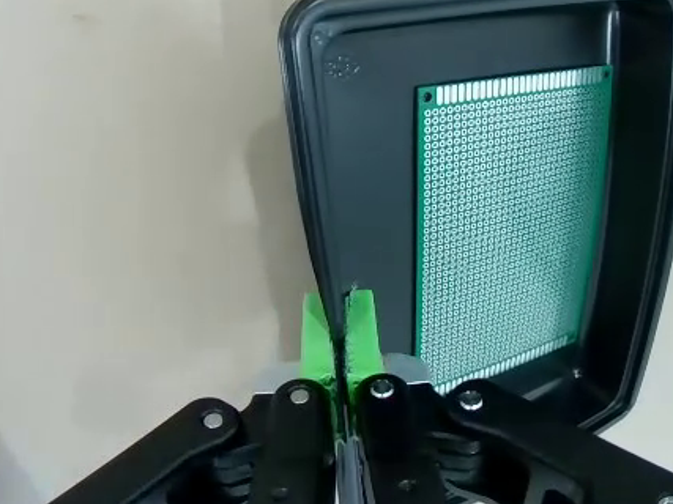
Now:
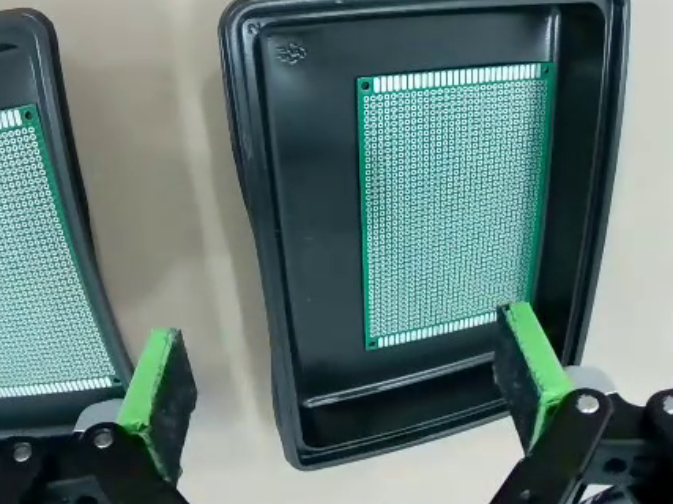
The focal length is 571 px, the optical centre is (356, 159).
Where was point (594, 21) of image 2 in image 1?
moved
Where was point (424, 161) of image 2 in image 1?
moved
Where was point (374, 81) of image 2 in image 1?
moved
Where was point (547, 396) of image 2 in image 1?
on the gripper
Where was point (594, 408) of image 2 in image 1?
on the gripper
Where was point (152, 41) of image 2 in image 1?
out of view
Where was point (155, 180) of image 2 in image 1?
out of view
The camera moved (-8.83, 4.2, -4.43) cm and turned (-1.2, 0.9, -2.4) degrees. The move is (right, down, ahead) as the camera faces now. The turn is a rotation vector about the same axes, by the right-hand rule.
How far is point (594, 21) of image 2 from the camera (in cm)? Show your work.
In image 1: it moved, so can't triangulate
Depth by eye ≈ 18.7 cm
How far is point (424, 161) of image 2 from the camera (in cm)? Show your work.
In image 1: it moved, so can't triangulate
Depth by eye ≈ 20.9 cm
